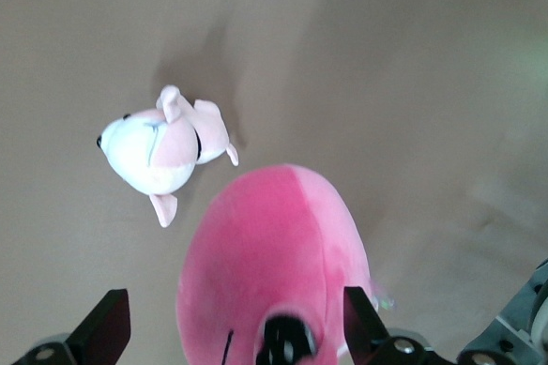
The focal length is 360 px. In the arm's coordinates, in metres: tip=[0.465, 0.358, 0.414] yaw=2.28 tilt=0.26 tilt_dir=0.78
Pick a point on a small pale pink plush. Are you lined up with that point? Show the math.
Small pale pink plush: at (155, 147)
Going straight down, the gripper lands at: (240, 200)
Offset right in the picture ≈ -0.098 m
Offset up in the picture ≈ -0.020 m, after correcting for the viewing angle (in raw pixels, the point is above the landing spot)
Picture right, in the arm's axes = (cos(yaw), sin(yaw)) = (cos(2.28), sin(2.28)) = (-0.651, 0.759)
Picture up, in the arm's axes = (-sin(yaw), cos(yaw)) = (-0.759, -0.651)
Move = offset right * picture right + offset up * picture up = -0.098 * (-0.651, 0.759) + (-0.020) * (-0.759, -0.651) = (0.079, -0.061) m
Goal = tip + move = (0.465, 0.358) + (0.079, -0.061) = (0.544, 0.297) m
Length of the move = sqrt(0.079^2 + (-0.061)^2) = 0.100 m
Lined up (within 0.02 m)? 0.100 >= 0.02, so no
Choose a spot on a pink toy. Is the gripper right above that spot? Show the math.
Pink toy: at (275, 252)
Going straight down, the gripper lands at: (240, 200)
Offset right in the picture ≈ 0.021 m
Offset up in the picture ≈ -0.014 m
Picture right, in the arm's axes = (cos(yaw), sin(yaw)) = (cos(2.28), sin(2.28)) = (-0.651, 0.759)
Picture up, in the arm's axes = (-sin(yaw), cos(yaw)) = (-0.759, -0.651)
Move = offset right * picture right + offset up * picture up = 0.021 * (-0.651, 0.759) + (-0.014) * (-0.759, -0.651) = (-0.003, 0.025) m
Goal = tip + move = (0.465, 0.358) + (-0.003, 0.025) = (0.462, 0.383) m
Length of the move = sqrt((-0.003)^2 + 0.025^2) = 0.025 m
Lined up (within 0.02 m)? 0.025 >= 0.02, so no
